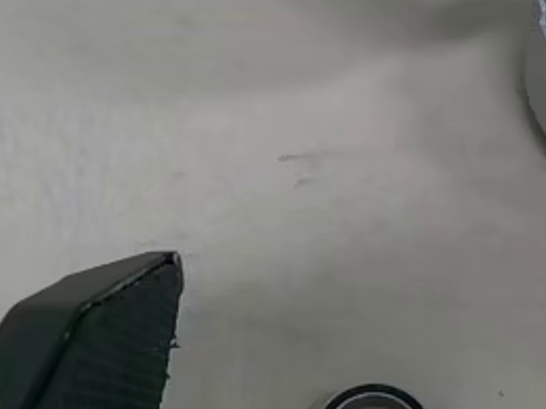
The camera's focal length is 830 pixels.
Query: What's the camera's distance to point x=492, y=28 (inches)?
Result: 7.7 in
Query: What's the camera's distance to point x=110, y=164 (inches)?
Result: 6.9 in
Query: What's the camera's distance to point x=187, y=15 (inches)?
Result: 8.1 in
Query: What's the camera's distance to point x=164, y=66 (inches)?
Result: 7.7 in
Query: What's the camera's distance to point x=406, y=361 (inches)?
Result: 5.5 in
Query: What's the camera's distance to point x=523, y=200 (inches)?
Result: 6.3 in
